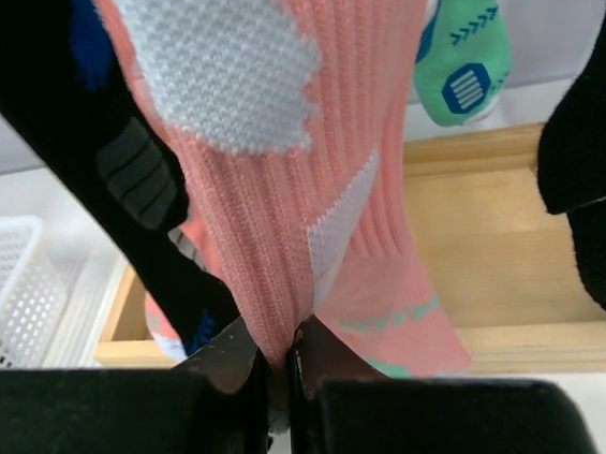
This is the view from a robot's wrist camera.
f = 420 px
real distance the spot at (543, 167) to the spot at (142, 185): 18 cm.
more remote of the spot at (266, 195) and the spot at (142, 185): The spot at (142, 185).
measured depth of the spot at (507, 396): 3 cm.
